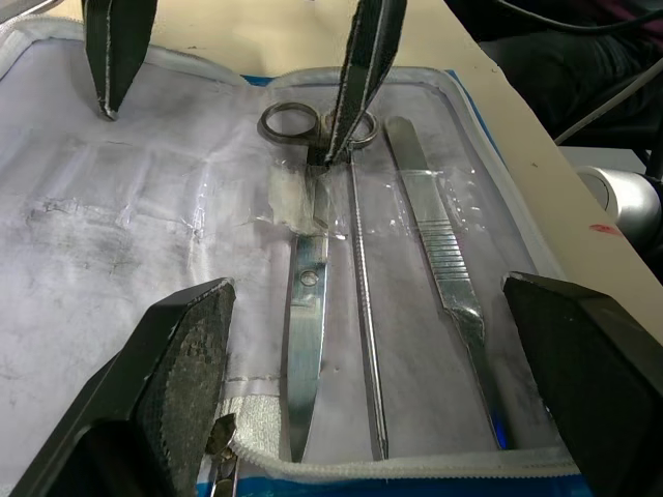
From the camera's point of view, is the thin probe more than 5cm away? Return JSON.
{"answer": true}
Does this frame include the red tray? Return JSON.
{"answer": false}
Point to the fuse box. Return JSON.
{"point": null}
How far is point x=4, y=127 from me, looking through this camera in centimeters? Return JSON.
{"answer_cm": 12.3}
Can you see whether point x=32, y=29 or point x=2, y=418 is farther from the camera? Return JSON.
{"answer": "point x=32, y=29"}
